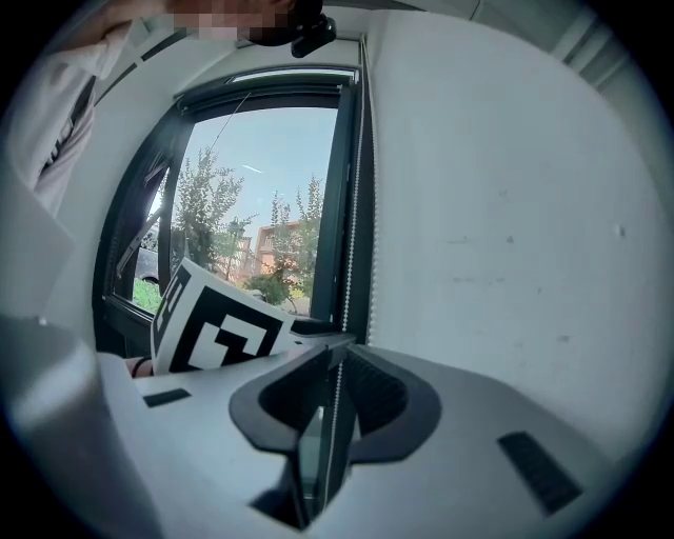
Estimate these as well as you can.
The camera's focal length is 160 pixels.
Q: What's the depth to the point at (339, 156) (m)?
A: 0.287 m
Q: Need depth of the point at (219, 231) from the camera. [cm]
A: 45.1 cm
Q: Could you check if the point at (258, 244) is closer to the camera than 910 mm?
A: yep
